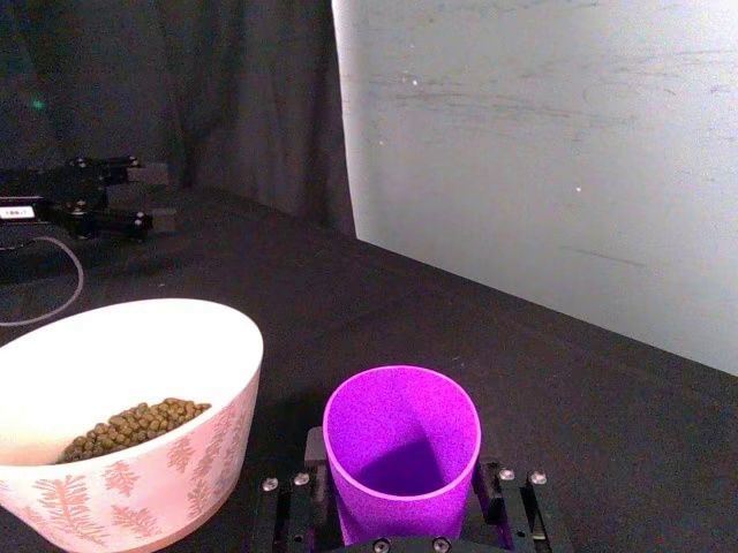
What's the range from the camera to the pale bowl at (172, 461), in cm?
Roughly 17 cm from the viewpoint.
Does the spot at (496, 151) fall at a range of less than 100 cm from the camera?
yes
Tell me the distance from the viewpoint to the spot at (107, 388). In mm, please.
262 mm, roughly.
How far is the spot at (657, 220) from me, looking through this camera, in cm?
I'd estimate 59 cm.
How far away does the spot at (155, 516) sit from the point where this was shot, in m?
Maybe 0.19 m.
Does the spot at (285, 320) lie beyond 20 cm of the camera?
yes
